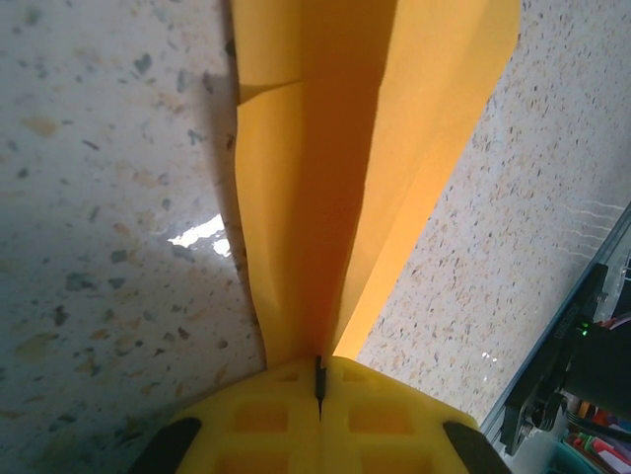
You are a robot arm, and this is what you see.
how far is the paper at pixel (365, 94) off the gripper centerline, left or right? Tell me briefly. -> 0.8 cm to the right or so.
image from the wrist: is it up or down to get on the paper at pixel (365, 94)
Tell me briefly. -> It has to go up to point at the paper at pixel (365, 94).
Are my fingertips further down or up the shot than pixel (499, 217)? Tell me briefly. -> In the shot, the fingertips appear further down.
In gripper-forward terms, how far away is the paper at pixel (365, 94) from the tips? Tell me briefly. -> About 0.7 cm.
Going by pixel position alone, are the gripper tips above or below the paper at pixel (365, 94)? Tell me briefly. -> The gripper tips appear below the paper at pixel (365, 94) in the image.
